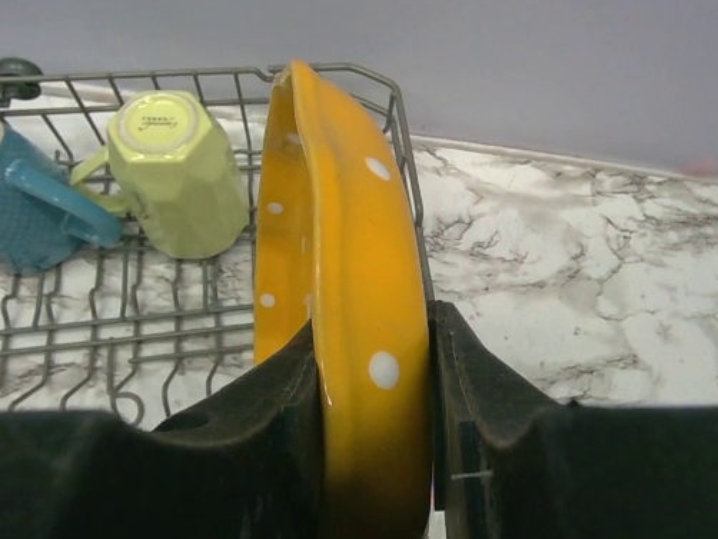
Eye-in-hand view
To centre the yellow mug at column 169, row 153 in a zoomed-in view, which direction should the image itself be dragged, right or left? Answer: right
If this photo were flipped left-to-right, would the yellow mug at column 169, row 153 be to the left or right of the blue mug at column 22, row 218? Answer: left
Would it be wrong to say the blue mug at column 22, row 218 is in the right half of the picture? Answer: yes
